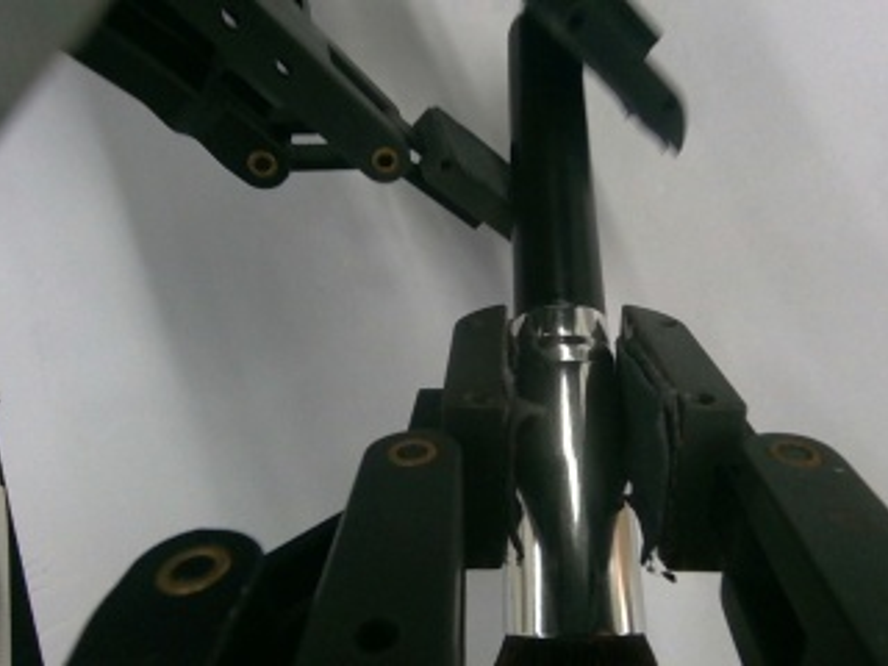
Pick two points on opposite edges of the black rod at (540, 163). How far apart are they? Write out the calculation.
Physical size ≈ 1.4 cm
Opposite edges: (511, 165), (588, 160)
Size in pixels = √((588 - 511)² + (165 - 160)²) = 77 px
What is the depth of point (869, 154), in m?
0.166
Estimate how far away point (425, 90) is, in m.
0.179
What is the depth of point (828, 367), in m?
0.158
